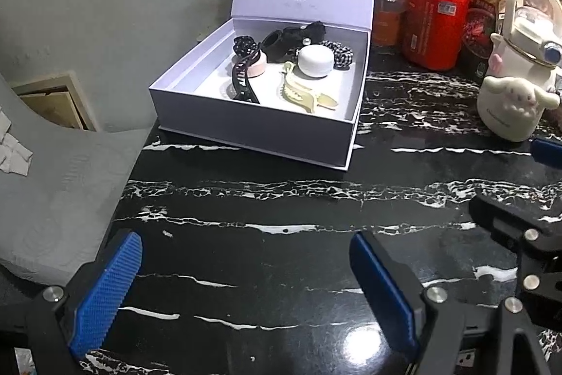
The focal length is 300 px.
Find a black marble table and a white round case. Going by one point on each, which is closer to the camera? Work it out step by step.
Black marble table: at (257, 206), depth ~ 26.7 cm
White round case: at (316, 61), depth ~ 38.4 cm
Comparison: 26.7 < 38.4
Answer: black marble table
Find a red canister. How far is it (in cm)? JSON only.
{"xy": [434, 18], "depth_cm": 35.0}
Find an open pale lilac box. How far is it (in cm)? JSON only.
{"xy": [257, 133], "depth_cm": 30.1}
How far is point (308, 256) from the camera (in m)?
0.225
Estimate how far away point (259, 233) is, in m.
0.246
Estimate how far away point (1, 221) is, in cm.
53.3
